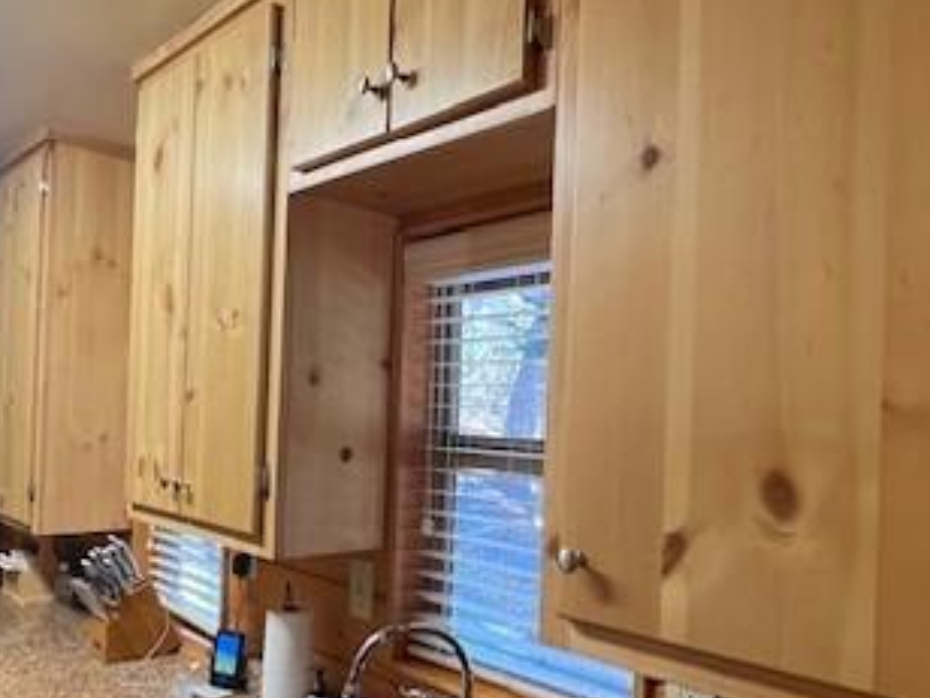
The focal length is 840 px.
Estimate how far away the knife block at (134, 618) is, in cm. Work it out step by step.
Opposite edges: (94, 648), (168, 611)
True span ≈ 22.4 cm
Span in the image = sqrt((168 - 94)^2 + (648 - 611)^2) = 83 px
Distance = focal length * true span / span in the image = 840 * 22.4 / 83 = 226.7 cm
